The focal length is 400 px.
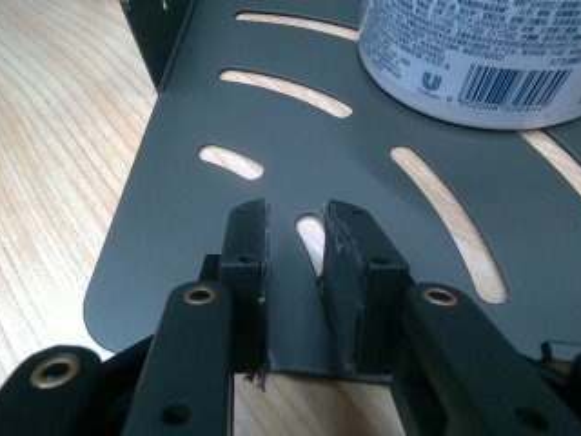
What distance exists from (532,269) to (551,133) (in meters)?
0.051

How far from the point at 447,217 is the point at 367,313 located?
0.059m

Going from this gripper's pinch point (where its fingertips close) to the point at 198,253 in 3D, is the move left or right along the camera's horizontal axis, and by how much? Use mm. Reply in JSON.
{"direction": "left", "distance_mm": 26}

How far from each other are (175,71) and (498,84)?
116 mm

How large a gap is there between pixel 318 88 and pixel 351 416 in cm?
11.1

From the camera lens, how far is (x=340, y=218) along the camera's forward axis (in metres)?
0.085

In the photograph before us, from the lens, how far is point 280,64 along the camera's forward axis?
0.517ft

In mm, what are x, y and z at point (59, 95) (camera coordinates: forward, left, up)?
(158, 98, 52)

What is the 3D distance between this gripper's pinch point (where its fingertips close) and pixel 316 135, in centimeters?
4.5

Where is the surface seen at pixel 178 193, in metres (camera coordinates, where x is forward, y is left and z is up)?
(0.127, 0.037, 0.008)

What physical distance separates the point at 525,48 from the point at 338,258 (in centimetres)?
7.7

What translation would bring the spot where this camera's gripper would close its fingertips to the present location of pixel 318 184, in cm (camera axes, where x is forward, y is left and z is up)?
(1.4, -1.0, 1.9)

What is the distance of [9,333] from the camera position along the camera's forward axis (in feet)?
0.347

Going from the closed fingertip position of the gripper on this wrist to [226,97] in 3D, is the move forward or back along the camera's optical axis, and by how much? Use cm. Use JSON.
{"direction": "forward", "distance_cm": 3.7}

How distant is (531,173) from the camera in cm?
12.5

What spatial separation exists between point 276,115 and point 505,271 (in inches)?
3.44

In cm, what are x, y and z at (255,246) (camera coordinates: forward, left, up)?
(7.5, 0.7, -0.5)

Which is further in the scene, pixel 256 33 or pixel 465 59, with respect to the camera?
pixel 256 33

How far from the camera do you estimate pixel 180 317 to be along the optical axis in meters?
0.061

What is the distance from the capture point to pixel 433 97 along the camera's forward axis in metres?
0.128

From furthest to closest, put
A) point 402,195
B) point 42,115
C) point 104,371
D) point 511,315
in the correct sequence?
point 42,115 → point 402,195 → point 511,315 → point 104,371

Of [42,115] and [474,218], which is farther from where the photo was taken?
[42,115]

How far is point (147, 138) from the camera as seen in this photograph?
14.0 centimetres

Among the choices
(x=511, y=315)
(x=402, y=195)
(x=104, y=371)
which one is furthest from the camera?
(x=402, y=195)

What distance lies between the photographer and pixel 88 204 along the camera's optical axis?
0.128 metres

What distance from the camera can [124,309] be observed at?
0.351 feet

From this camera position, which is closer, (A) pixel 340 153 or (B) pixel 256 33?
(A) pixel 340 153
